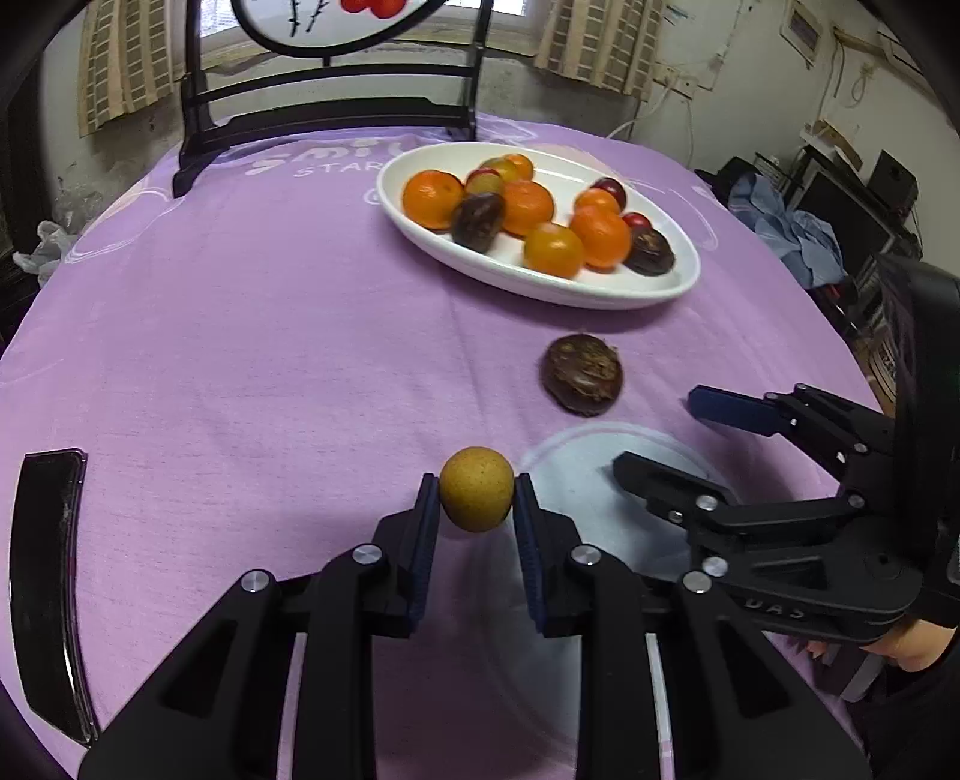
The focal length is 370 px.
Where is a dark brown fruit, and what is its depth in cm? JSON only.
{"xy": [581, 372], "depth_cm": 16.1}
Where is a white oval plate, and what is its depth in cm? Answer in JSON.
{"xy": [538, 285], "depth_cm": 17.7}
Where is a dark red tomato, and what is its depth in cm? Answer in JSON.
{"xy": [635, 220], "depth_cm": 26.0}
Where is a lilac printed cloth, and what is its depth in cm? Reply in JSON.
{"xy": [261, 366], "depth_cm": 15.8}
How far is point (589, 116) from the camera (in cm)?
85.8
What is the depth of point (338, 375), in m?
0.16
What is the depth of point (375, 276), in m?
0.21
